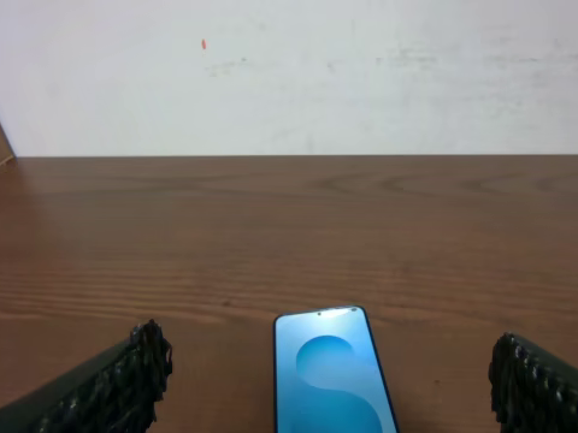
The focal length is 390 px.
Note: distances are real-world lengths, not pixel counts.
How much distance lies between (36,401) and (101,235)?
433 mm

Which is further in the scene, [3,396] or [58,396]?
[3,396]

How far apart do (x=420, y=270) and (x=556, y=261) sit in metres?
0.136

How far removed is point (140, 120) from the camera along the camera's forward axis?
2.071ft

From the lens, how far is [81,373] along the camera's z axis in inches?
2.92

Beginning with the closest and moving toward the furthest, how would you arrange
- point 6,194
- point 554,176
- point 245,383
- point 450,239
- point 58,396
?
point 58,396, point 245,383, point 450,239, point 554,176, point 6,194

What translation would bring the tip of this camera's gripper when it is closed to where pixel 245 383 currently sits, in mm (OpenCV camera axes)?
(-39, 84, 185)

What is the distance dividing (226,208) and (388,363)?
28.5cm

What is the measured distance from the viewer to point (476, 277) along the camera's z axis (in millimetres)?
348

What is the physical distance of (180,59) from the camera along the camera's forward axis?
57.6 cm

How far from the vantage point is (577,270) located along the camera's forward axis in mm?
342

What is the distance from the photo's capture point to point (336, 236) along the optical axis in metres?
0.425

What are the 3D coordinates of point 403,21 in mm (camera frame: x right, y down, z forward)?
(154, -261, 507)

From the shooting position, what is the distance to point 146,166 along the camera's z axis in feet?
2.057

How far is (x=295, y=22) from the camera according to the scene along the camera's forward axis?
1.733 ft

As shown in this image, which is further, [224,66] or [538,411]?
[224,66]

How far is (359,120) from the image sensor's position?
58.1 centimetres

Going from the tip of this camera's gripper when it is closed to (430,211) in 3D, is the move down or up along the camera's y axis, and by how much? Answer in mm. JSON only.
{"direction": "up", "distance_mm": 40}

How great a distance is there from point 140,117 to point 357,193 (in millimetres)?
362

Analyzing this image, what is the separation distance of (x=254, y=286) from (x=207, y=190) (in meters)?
0.214

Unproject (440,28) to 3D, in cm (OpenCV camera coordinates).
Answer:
(20.3, -25.3, 50.4)

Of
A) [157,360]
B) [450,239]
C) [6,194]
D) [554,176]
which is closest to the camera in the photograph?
[157,360]

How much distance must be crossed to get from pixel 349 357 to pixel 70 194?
0.462 meters

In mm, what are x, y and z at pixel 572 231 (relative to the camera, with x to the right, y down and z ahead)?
(309, 16, 394)

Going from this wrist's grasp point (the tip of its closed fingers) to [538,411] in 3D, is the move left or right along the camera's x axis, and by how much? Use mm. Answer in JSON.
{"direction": "right", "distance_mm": 42}

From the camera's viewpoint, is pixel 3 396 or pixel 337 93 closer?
pixel 3 396

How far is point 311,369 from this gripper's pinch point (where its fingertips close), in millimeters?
193
